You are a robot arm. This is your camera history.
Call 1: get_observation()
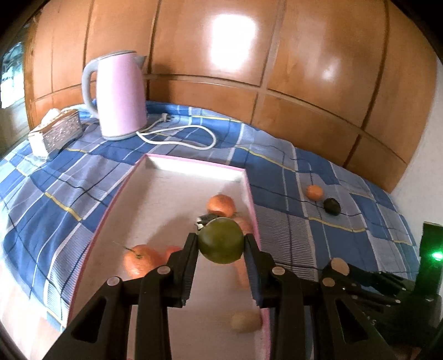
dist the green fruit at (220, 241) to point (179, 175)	21.4 cm
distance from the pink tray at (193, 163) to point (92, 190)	19.0 cm
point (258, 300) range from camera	6.7 cm
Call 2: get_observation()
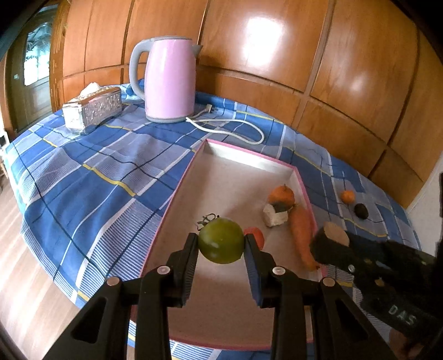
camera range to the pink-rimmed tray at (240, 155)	30.9 cm
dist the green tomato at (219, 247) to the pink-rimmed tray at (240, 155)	23.4 cm
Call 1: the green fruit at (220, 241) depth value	10.5 cm
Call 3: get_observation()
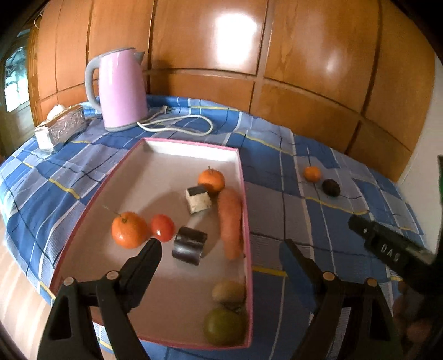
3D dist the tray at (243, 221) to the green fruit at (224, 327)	11.1 cm
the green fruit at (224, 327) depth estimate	9.8 cm
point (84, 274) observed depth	12.2 cm
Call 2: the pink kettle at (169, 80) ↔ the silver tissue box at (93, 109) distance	21.9 cm
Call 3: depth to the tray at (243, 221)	18.2 cm
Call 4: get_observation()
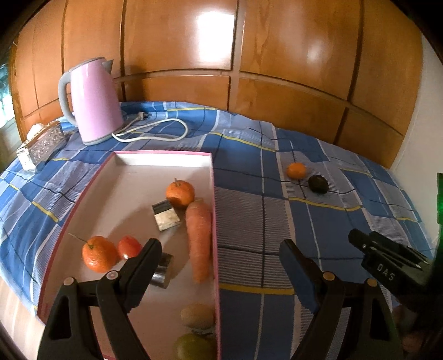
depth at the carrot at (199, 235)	16.9 cm
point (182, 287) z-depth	14.5 cm
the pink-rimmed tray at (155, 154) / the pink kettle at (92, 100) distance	26.8 cm
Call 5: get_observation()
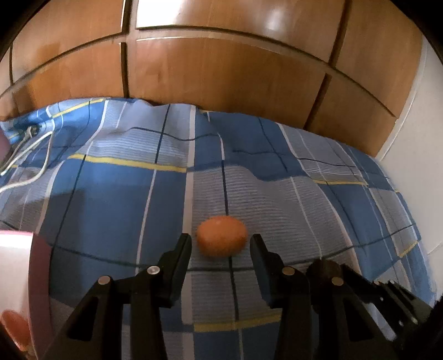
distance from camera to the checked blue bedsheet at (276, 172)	20.4 cm
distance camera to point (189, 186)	17.3 cm
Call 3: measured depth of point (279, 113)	47.9 cm
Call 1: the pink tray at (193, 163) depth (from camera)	29.4 cm
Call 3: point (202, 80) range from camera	45.8 cm
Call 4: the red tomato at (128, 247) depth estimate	14.6 cm
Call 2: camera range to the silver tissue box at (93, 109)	31.5 cm
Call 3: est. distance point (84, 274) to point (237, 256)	16.7 cm
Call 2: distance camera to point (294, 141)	46.5 cm
